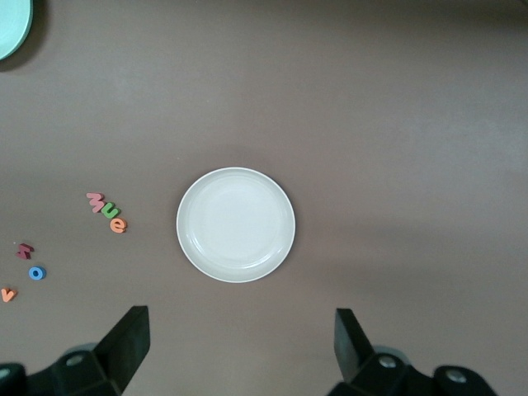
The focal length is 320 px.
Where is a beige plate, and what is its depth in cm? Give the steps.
Location: (237, 224)
Edges: (176, 225), (295, 225)
Apparent span = 295 - 176 = 119 px
Actual span ≈ 20.2 cm
Distance from the camera = focal length × actual span / apparent span = 320 × 20.2 / 119 = 54.3 cm
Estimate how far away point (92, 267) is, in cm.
58.0
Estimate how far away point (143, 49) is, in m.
0.515
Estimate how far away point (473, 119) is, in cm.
51.8
